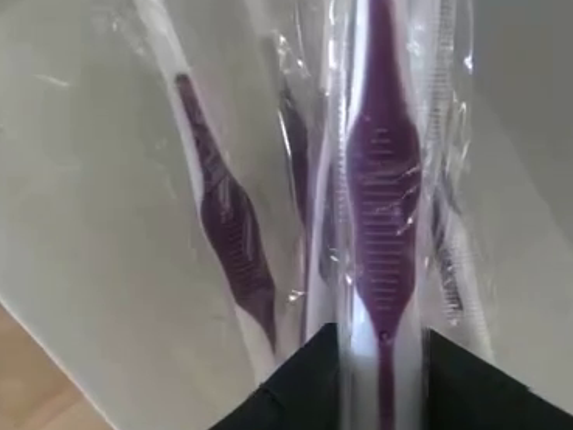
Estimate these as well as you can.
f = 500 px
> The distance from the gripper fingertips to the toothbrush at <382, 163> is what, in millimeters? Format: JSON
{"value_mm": 42}
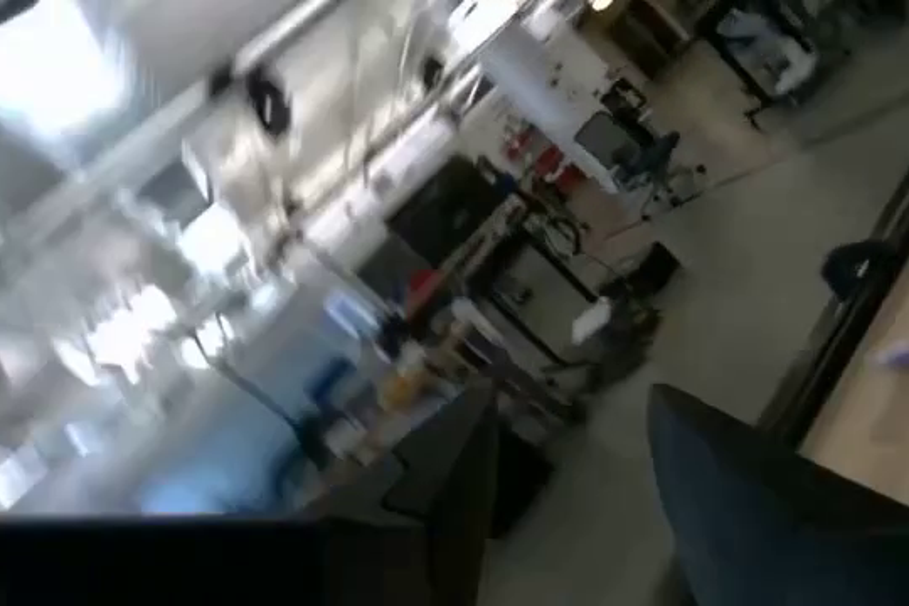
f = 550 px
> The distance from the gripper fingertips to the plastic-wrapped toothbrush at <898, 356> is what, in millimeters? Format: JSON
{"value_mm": 445}
